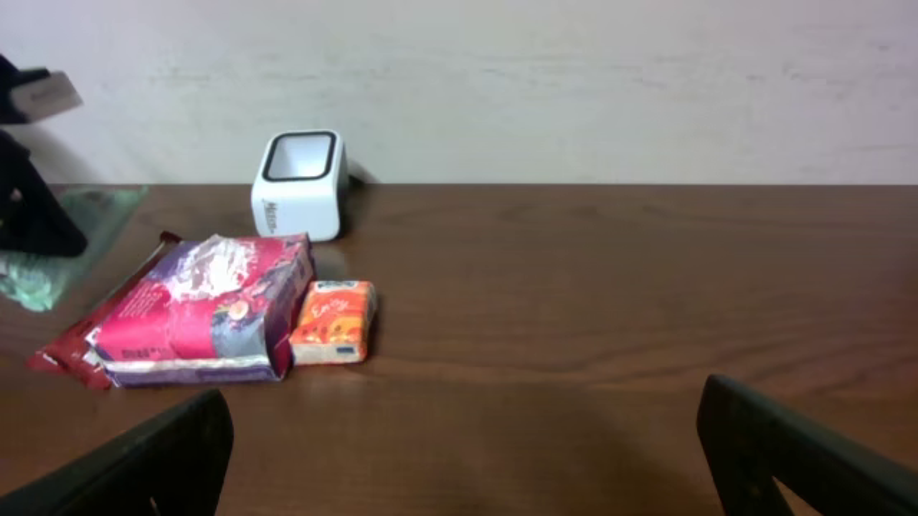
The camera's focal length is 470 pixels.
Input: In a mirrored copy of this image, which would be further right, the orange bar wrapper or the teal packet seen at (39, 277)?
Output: the teal packet
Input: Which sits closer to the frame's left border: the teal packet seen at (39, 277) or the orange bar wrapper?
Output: the teal packet
